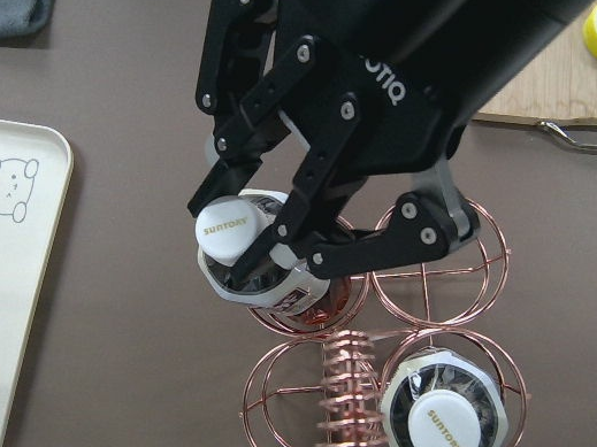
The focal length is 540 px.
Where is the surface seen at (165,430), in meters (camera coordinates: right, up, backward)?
(-0.110, -0.171, -0.442)

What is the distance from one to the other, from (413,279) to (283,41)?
303 millimetres

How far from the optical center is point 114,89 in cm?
50.8

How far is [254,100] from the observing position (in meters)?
0.20

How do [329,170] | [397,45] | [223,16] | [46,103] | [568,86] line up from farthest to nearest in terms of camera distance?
1. [46,103]
2. [568,86]
3. [223,16]
4. [329,170]
5. [397,45]

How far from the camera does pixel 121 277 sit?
0.47m

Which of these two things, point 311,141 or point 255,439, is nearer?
point 311,141

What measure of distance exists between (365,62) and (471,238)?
6.8 centimetres

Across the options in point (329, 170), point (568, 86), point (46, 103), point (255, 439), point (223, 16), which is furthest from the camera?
point (46, 103)

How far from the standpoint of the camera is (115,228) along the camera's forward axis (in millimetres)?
480

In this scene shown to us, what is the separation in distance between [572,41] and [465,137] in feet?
0.44

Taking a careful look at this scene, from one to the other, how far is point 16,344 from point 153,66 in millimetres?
277

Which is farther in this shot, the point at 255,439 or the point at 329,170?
the point at 255,439

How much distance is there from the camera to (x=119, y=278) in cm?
47.0

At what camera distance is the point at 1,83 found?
0.52m

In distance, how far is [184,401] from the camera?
0.45 m

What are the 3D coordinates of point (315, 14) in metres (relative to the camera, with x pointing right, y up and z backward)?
(0.004, 0.050, -0.129)

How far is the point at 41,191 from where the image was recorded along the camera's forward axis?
1.601 feet

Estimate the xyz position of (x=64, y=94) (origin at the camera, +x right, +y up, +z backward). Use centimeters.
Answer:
(-21.9, 12.1, -50.9)

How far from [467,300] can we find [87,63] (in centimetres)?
41.1

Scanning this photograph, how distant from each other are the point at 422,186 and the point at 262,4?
9.5 cm

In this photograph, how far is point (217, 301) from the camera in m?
0.46
